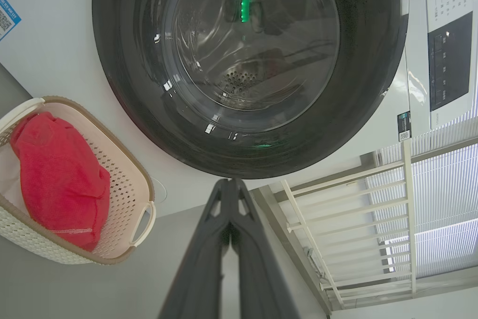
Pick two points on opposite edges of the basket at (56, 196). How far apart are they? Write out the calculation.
True size ≈ 24.9 cm
Edge pixels: (18, 244), (109, 131)
Apparent size = √((109 − 18)² + (244 − 131)²) = 145 px
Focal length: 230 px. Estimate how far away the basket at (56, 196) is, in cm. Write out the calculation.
Distance = focal length × true size ÷ apparent size = 230 × 24.9 ÷ 145 = 39.5 cm
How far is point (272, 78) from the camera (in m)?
0.457
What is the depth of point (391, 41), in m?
0.334
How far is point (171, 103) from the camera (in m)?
0.468
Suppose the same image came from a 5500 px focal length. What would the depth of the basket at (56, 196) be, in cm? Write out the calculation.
Distance = focal length × true size ÷ apparent size = 5500 × 24.9 ÷ 145 = 944.5 cm
